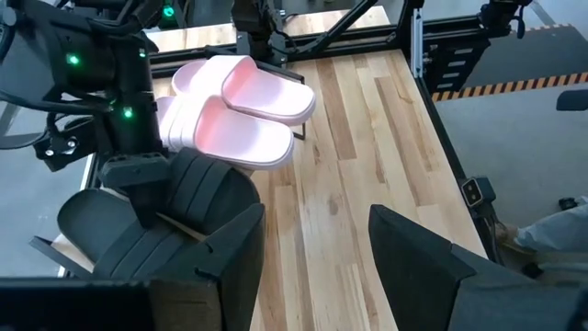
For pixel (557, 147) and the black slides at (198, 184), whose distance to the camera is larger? My answer is pixel (557, 147).
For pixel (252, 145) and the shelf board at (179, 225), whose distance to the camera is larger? My answer is pixel (252, 145).
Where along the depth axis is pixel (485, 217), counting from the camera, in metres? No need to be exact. Looks like 0.55 metres.
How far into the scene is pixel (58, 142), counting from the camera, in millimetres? That's 313 millimetres.
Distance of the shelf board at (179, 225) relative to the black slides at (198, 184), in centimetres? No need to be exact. 6 centimetres or so.
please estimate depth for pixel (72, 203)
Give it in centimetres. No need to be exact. Depth: 41 centimetres.
